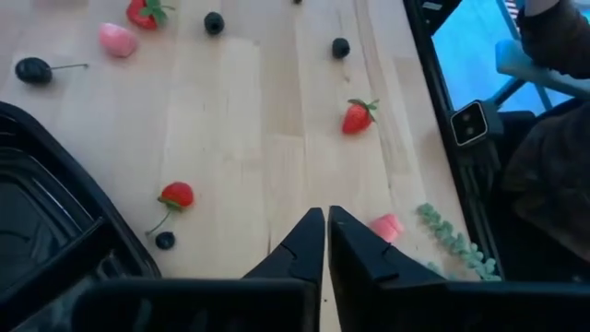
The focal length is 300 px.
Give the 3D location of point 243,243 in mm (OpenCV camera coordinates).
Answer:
(-49, 68, 274)

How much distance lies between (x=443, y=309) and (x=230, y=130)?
0.299 m

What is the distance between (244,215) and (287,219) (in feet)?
0.136

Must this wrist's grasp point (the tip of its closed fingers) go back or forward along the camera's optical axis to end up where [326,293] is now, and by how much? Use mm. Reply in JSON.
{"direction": "forward", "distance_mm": 167}

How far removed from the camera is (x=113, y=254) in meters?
0.239

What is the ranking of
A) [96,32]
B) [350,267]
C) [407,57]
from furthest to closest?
1. [407,57]
2. [96,32]
3. [350,267]

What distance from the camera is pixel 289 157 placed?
1.054ft

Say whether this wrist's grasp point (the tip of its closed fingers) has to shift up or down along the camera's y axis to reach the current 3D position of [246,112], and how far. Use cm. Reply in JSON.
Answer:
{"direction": "up", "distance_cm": 8.2}

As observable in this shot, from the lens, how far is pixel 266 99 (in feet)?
1.124

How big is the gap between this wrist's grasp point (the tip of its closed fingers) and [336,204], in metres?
0.207

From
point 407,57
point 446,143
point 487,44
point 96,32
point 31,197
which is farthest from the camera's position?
point 487,44

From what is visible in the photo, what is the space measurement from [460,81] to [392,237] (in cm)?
188.4

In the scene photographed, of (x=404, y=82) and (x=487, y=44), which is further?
(x=487, y=44)

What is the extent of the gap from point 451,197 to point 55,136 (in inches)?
16.50

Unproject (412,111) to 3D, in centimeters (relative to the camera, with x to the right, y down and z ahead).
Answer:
(15.3, -7.7, 39.6)

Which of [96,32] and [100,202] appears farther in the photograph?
[96,32]

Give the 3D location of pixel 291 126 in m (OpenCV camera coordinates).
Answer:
(-0.007, -0.048, 0.337)

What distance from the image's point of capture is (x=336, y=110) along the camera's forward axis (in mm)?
362

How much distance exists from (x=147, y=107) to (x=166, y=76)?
4.4 centimetres

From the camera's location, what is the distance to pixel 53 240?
0.236m

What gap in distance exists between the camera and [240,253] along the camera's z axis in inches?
10.64

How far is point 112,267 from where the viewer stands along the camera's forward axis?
0.238 m

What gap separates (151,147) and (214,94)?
88mm

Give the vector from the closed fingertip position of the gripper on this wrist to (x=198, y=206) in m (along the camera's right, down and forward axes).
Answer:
(-0.102, 0.015, 0.167)

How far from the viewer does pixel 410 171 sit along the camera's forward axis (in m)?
0.357

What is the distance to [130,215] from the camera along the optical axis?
0.259 metres

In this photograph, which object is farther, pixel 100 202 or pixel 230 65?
pixel 230 65
